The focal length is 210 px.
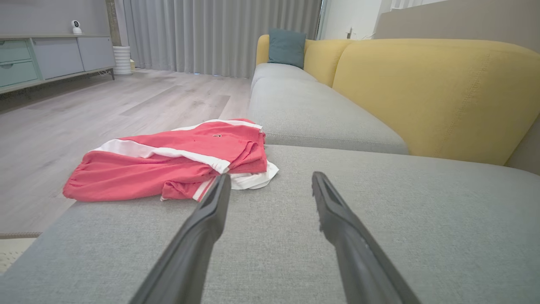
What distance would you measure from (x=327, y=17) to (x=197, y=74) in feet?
7.09

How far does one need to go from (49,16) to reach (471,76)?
10.759 ft

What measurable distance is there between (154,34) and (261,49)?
189.8 cm

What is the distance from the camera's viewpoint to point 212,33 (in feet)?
10.55

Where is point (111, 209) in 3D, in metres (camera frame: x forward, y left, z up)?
(0.267, 0.210, -0.064)

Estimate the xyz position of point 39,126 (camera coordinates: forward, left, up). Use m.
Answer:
(1.227, 1.460, 0.220)

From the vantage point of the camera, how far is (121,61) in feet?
8.63

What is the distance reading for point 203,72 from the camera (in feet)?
11.38

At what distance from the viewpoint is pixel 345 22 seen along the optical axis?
2.20 meters

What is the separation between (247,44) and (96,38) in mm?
2003

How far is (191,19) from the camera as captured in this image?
10.172 feet

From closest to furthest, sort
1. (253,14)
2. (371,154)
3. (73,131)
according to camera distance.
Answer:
(371,154), (73,131), (253,14)

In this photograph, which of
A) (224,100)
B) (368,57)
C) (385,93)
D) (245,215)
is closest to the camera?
(245,215)

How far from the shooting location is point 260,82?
1353 mm

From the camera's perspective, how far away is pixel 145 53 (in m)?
3.29

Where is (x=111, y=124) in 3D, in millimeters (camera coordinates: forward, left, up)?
(1353, 1064, 244)

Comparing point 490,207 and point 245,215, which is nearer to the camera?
point 245,215

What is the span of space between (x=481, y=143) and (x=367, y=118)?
35.5 centimetres

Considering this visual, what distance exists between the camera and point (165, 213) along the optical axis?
0.26m

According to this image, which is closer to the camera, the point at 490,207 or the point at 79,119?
the point at 490,207

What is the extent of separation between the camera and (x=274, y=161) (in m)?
0.40

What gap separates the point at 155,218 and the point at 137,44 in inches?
159.81
